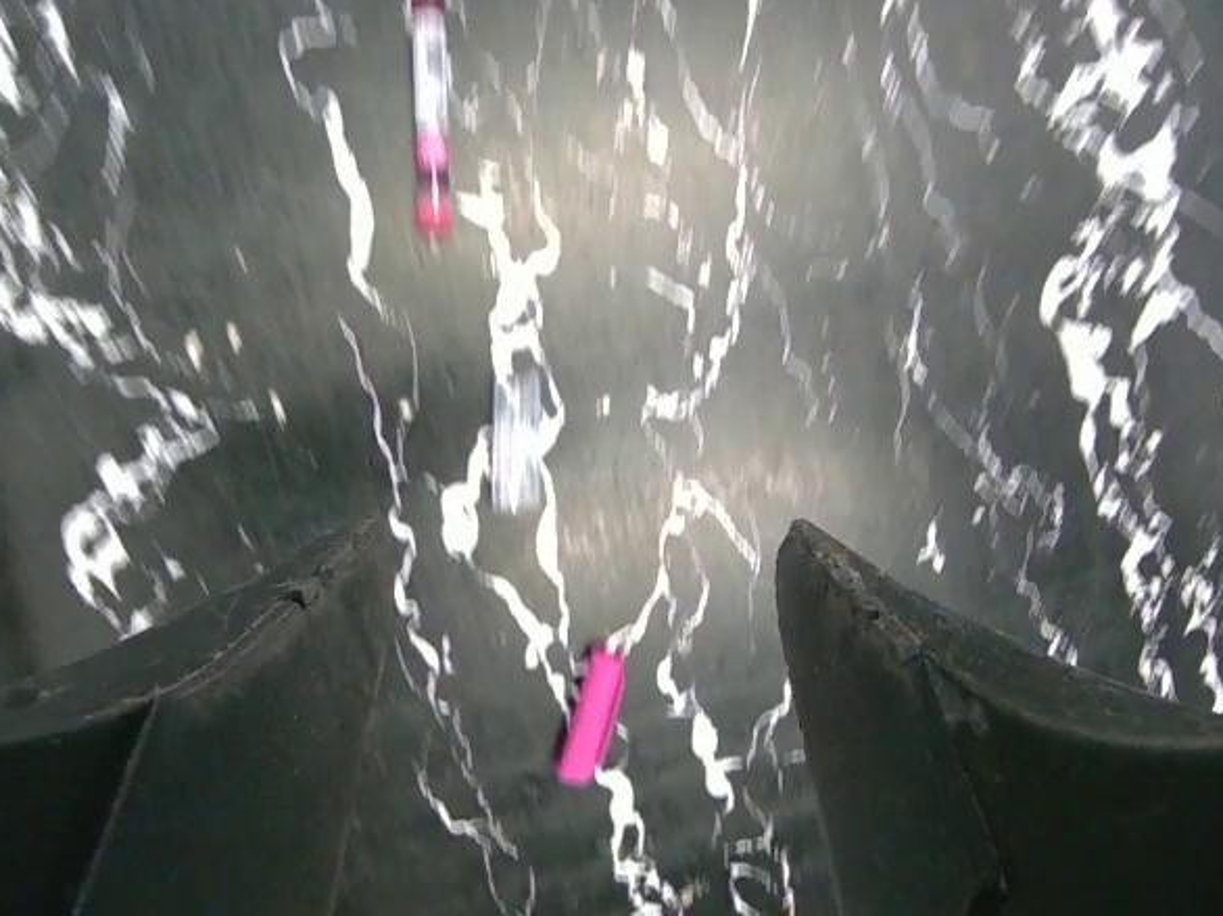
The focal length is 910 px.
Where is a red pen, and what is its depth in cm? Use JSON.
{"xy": [430, 128], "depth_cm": 26.4}
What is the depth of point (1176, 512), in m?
0.324
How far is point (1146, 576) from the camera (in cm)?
32.5
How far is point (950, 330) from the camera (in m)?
0.302
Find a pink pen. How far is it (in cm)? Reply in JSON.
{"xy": [602, 687], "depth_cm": 28.7}
